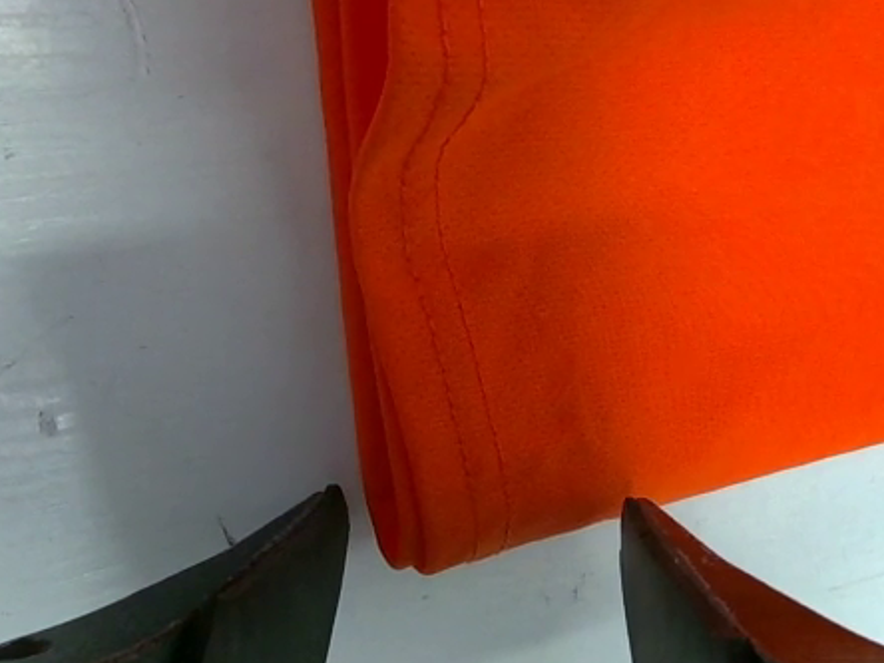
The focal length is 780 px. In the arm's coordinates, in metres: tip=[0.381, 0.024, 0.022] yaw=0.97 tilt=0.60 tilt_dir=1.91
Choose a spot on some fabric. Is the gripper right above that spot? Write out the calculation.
Fabric: pixel (705, 214)
Going straight down, the gripper lands at: (479, 511)
Gap right in the image ≈ 0.051 m
Gap up in the image ≈ 0.052 m
Image right, in the arm's axes = (cos(yaw), sin(yaw)) = (cos(0.97), sin(0.97)) = (0.565, 0.825)
Image up, in the arm's axes = (-sin(yaw), cos(yaw)) = (-0.825, 0.565)
Move = gap right * image right + gap up * image up = 0.051 * (0.565, 0.825) + 0.052 * (-0.825, 0.565) = (-0.014, 0.071) m
Goal = tip + move = (0.381, 0.024) + (-0.014, 0.071) = (0.367, 0.095) m
Length of the move = sqrt((-0.014)^2 + 0.071^2) = 0.072 m
Lined up (within 0.02 m)? 0.072 >= 0.02, so no
